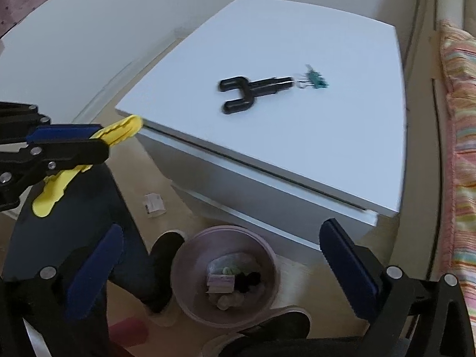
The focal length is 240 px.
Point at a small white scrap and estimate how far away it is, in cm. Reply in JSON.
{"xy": [154, 206], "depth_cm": 73.2}
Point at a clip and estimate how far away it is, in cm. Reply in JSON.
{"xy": [121, 130], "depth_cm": 13.9}
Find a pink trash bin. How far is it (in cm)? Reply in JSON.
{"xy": [269, 254], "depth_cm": 42.2}
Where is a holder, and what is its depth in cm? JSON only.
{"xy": [246, 92], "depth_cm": 25.0}
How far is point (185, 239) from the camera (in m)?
0.65
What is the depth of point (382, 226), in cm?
56.6
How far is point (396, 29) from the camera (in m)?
0.67
